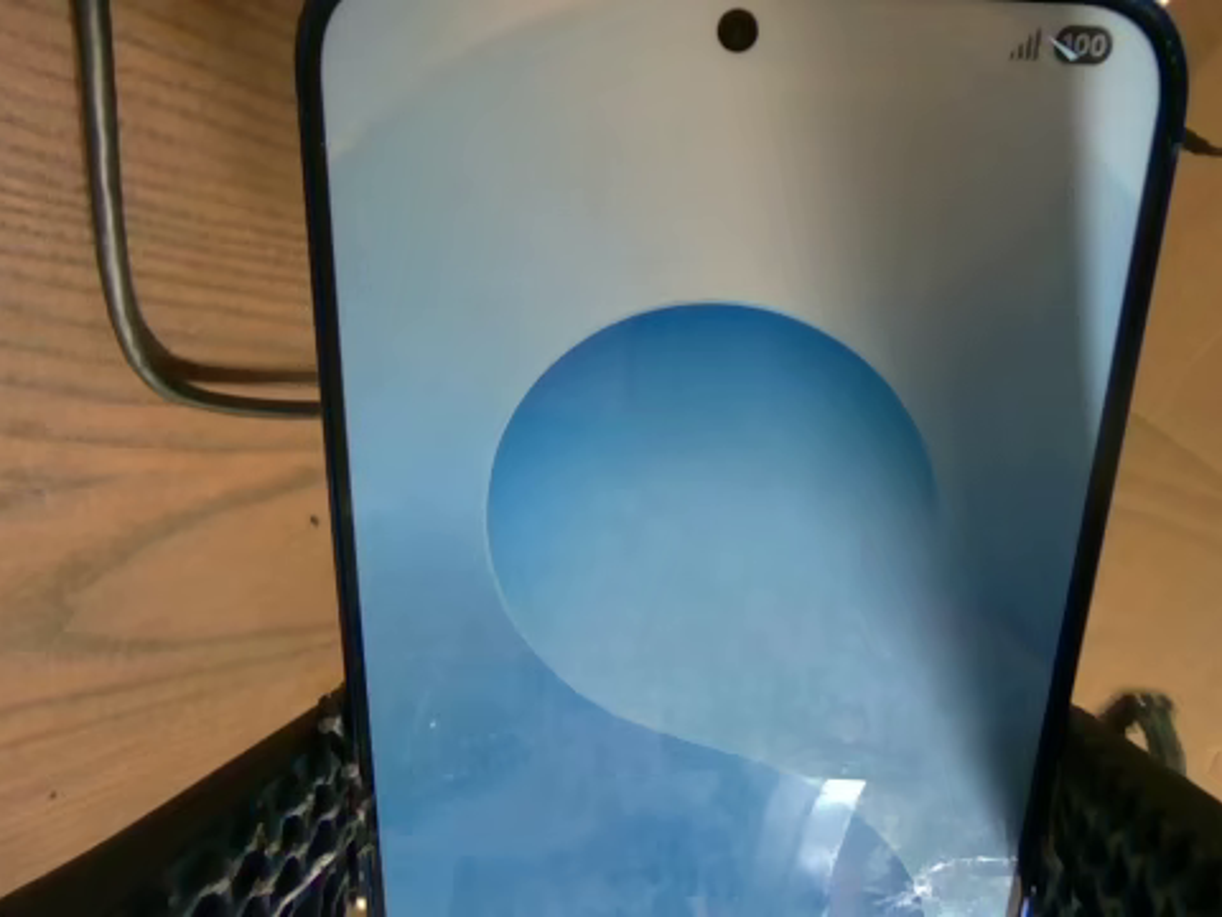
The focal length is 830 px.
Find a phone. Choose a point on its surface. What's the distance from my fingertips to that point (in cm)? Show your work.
Where the fingertips would meet: at (694, 753), depth ≈ 9.5 cm
Phone: at (734, 243), depth ≈ 7.3 cm
Ahead = object depth − fingertip depth = 7.3 − 9.5 = -2.2 cm
Right of the fingertips ≈ 0.4 cm
Down from the fingertips ≈ -5.3 cm
Total distance = √(ahead² + right² + down²) = √((-2.2)² + 0.4² + (-5.3)²) = 5.8 cm
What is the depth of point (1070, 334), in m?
0.074
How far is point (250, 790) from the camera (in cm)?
7.5
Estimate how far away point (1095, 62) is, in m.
0.067
